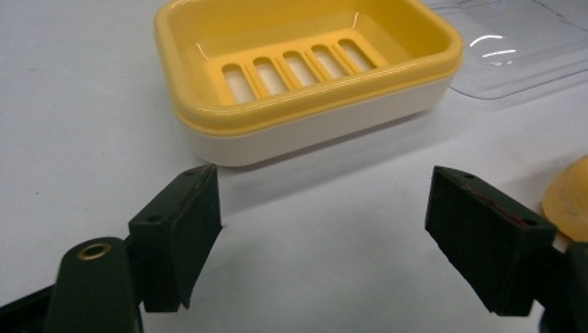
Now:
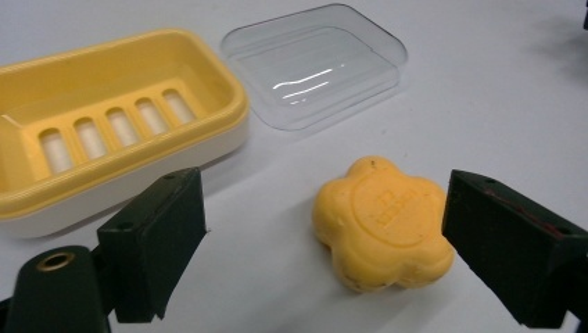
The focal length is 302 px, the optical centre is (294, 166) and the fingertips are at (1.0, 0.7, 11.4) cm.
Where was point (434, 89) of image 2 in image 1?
out of view
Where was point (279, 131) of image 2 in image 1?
[468, 97]
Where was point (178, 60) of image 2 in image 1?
[355, 9]
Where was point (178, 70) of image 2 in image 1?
[354, 20]
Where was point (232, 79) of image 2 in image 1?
[443, 24]
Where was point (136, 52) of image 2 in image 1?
out of view
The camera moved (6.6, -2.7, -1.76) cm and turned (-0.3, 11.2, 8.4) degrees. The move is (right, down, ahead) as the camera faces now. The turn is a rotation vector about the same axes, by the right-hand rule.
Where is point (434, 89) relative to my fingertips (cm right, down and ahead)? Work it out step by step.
Same point in image 1: out of view, so can't triangulate
Estimated depth ~ 24.1 cm
Right of the camera = (x - centre x) * depth / focal length = (434 - 294) * 24.1 / 302 = 11.2 cm
Down from the camera = (y - centre y) * depth / focal length = (89 - 166) * 24.1 / 302 = -6.1 cm
Offset = (right, down, depth) - fingertips = (11.2, -6.1, 24.1) - (1.0, 0.7, 11.4) = (10.2, -6.8, 12.7) cm
Between the fingers? no
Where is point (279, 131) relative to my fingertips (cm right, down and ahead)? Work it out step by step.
Same point in image 1: (468, 97)
Lens distortion: small
Corrected for the turn = (468, 97) rotated by (0.3, -11.2, -8.4) degrees = (386, 82)
Shift in x = 386 - 279 = 107 px
Pixels from centre = 386 - 294 = 92 px
Depth = (focal length * move right - pixels from centre * move ahead) / shift = (302 * 6.6 - 92 * (-1.76)) / 107 = (1993.2 - (-161.92)) / 107 = 2155.12 / 107 = 20.1 cm
Right of the camera = (x - centre x) * depth / focal length = (279 - 294) * 20.1 / 302 = -1.0 cm
Down from the camera = (y - centre y) * depth / focal length = (131 - 166) * 20.1 / 302 = -2.3 cm
Offset = (right, down, depth) - fingertips = (-1.0, -2.3, 20.1) - (1.0, 0.7, 11.4) = (-2.0, -3.0, 8.7) cm
Between the fingers? no
